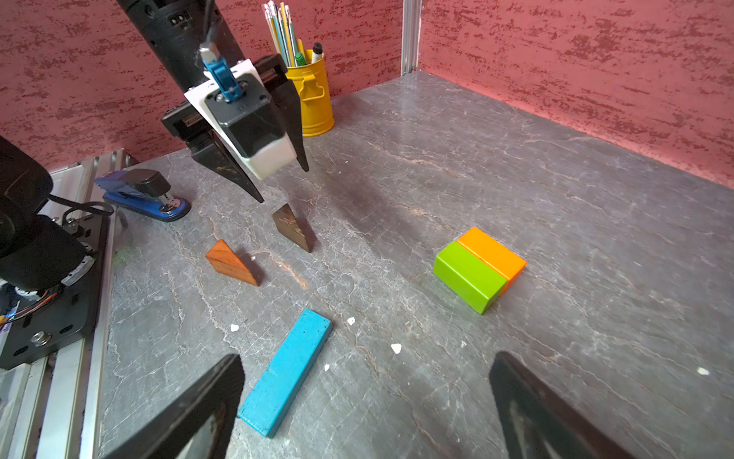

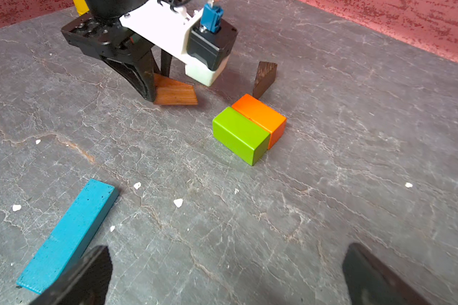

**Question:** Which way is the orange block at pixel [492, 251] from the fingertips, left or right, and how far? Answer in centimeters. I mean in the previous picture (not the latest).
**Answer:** 12.8 centimeters right.

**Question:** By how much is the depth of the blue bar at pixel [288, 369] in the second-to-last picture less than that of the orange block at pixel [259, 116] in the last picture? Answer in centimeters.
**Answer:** 6.7 centimeters.

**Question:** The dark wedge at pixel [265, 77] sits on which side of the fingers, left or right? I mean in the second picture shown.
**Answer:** Right.

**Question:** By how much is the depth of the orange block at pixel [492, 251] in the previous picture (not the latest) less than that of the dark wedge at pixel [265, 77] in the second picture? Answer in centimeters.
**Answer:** 7.3 centimeters.

